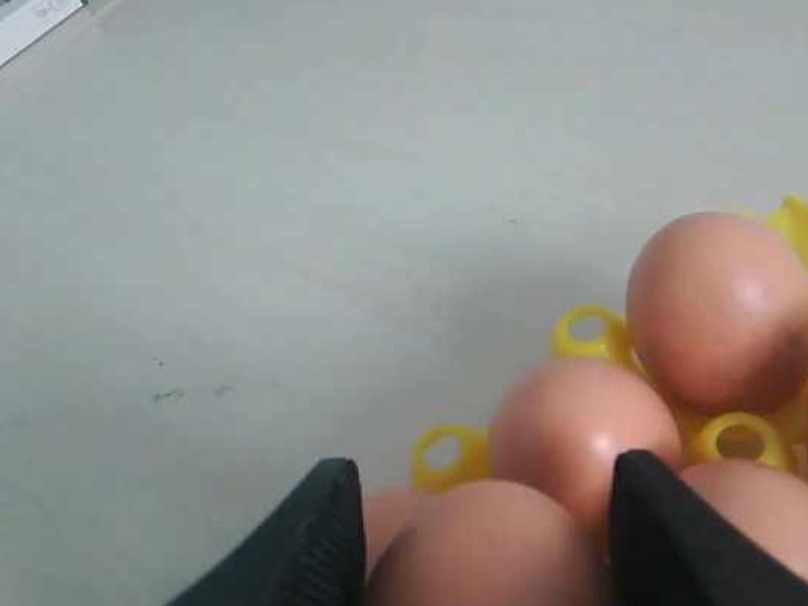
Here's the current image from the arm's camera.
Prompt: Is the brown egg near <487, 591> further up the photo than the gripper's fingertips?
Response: No.

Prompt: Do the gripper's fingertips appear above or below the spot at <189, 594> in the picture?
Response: Above.

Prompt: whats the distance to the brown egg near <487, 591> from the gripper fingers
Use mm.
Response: 29 mm.

